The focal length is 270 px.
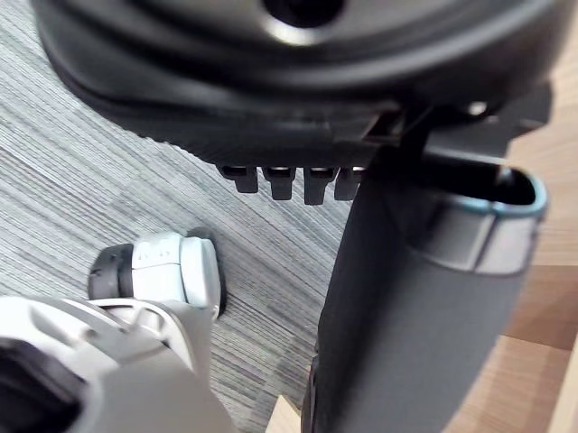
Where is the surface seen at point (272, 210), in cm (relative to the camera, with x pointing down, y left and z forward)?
(-4.8, 6.9, 64.2)

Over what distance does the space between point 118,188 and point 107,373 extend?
1.568ft

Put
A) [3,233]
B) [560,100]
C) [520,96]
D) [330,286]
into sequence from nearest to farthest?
[520,96], [330,286], [560,100], [3,233]

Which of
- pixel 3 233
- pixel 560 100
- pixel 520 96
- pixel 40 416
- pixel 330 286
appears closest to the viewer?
pixel 520 96

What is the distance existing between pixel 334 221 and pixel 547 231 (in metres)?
0.423

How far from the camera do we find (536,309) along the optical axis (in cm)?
52.3

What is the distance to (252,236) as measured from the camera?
0.620 m

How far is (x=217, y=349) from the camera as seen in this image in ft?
1.904

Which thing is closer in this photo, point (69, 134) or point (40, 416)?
point (40, 416)

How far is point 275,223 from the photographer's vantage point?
2.115 feet

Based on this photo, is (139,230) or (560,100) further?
(139,230)

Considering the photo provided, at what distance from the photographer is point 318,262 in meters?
0.690

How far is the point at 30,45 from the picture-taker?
18.07 inches

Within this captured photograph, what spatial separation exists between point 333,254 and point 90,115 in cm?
59.1

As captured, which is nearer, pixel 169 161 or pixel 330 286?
pixel 330 286

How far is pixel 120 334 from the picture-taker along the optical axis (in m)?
0.173

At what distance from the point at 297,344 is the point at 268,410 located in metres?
0.158

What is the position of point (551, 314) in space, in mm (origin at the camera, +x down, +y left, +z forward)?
(157, -469, 502)

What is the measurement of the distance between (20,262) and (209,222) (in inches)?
12.39

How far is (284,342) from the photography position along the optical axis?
645mm

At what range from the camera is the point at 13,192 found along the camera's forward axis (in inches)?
17.61

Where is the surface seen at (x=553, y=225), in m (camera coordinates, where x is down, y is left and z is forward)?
(-0.007, -0.355, 0.378)

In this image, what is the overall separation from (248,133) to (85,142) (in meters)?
0.603
